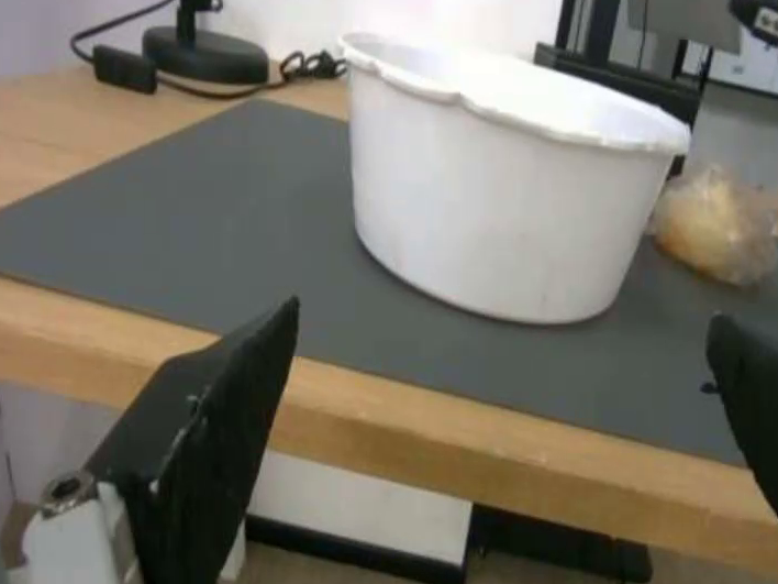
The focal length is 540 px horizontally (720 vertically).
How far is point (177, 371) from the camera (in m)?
0.10
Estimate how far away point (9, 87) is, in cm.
45.7
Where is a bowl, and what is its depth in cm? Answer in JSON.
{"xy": [504, 176], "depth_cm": 27.3}
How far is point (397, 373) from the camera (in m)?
0.26
